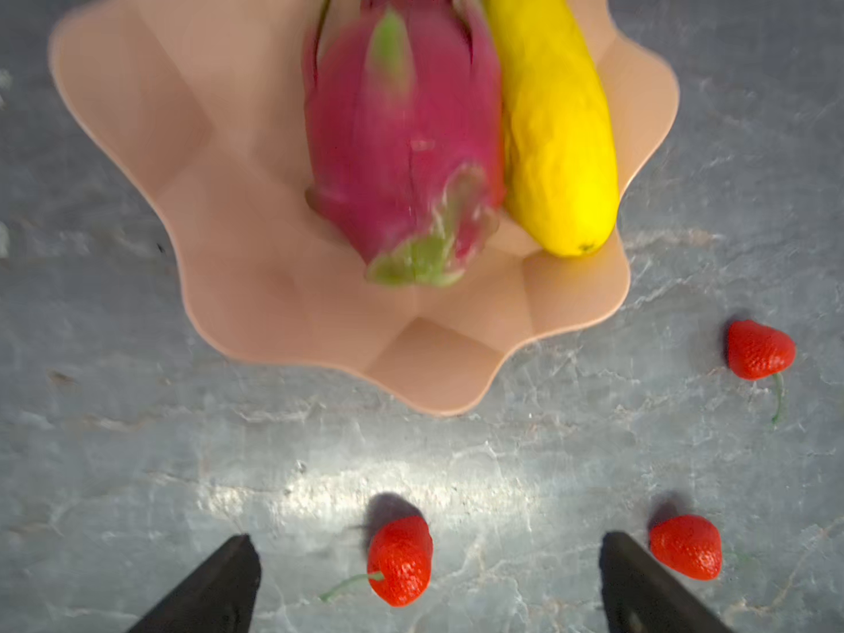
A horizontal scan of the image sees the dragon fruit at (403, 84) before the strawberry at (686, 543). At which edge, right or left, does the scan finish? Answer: Right
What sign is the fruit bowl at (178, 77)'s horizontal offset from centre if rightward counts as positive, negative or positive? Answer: Negative
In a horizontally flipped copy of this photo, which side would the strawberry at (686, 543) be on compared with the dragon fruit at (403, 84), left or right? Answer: Left
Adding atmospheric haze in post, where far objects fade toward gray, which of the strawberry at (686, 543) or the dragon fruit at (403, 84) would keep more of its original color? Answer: The dragon fruit
